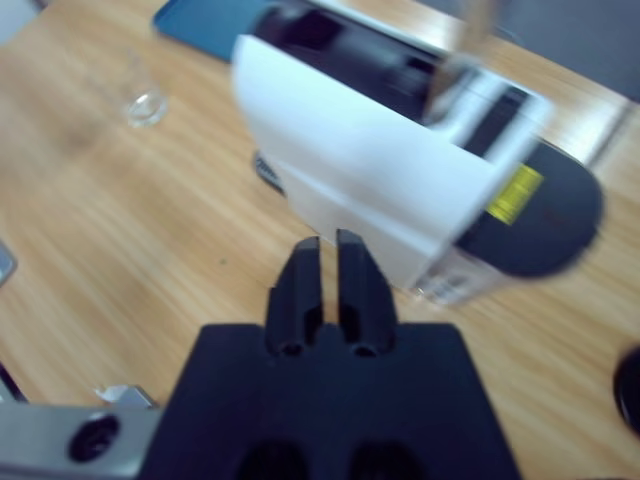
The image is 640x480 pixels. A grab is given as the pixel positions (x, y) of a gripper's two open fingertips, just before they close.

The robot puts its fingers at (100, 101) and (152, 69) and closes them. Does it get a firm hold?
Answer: Yes

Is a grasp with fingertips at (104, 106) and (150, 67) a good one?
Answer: Yes

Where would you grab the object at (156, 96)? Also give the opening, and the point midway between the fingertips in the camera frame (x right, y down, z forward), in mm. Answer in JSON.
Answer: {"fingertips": [[103, 105], [151, 67]], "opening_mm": 90, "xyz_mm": [-298, -249, 436]}

